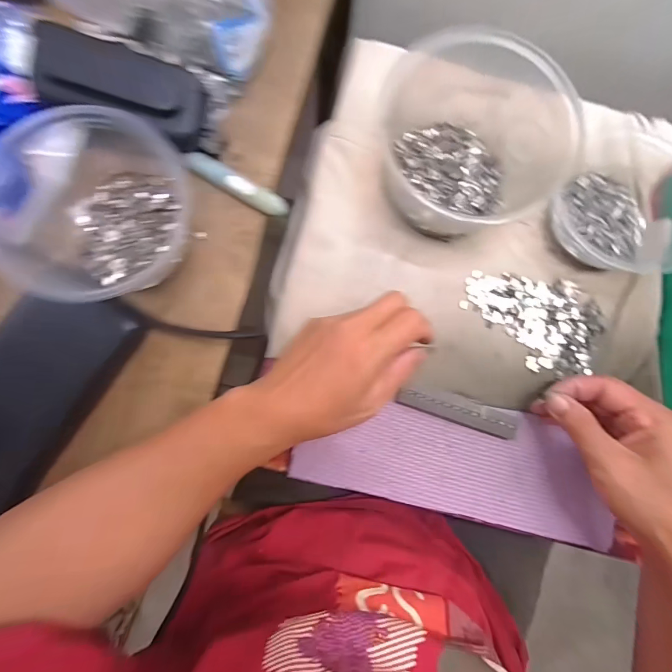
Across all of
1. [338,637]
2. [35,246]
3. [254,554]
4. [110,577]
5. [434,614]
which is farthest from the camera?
[254,554]

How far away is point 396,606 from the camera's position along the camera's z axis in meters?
0.26

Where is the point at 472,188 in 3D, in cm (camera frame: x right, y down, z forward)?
(11.4, -12.3, 28.9)

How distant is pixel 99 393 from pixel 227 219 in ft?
0.50

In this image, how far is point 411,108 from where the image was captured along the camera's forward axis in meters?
0.32

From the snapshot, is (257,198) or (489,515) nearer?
(257,198)

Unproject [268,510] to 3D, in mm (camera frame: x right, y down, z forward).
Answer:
(-65, 166, 330)

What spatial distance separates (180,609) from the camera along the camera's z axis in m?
0.27

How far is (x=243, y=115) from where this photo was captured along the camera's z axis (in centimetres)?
26.7

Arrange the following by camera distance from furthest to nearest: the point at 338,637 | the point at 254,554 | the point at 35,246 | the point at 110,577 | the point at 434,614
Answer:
the point at 254,554
the point at 434,614
the point at 35,246
the point at 338,637
the point at 110,577

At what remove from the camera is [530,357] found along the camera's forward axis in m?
0.29

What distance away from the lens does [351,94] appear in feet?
1.04

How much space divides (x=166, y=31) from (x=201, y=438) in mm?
279

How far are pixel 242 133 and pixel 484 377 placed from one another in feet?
0.89

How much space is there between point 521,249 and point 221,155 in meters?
0.26

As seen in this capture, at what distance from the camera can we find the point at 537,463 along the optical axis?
28.4cm

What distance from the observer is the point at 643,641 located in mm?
244

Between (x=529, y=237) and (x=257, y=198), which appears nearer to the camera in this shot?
(x=257, y=198)

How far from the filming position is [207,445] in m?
0.21

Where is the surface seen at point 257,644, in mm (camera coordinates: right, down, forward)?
(-45, 178, 199)

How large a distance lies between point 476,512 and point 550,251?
0.749 feet

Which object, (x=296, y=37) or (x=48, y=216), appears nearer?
(x=48, y=216)

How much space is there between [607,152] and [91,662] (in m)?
0.52
